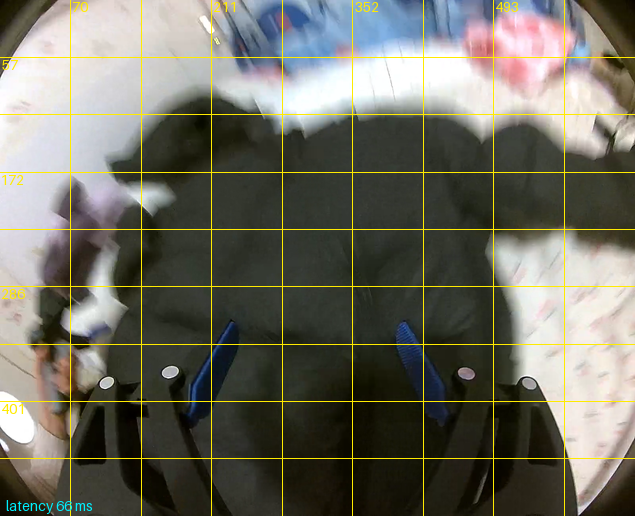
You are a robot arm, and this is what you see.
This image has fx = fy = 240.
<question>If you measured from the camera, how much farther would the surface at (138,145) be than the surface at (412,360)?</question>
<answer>About 0.513 meters further away.</answer>
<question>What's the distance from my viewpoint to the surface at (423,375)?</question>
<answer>0.079 meters, roughly.</answer>
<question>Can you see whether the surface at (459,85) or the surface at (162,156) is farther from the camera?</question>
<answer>I'd go with the surface at (162,156).</answer>
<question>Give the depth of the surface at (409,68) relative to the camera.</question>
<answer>Estimated at 0.484 meters.</answer>
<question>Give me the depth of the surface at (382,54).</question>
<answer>The surface at (382,54) sits about 0.563 meters away.</answer>
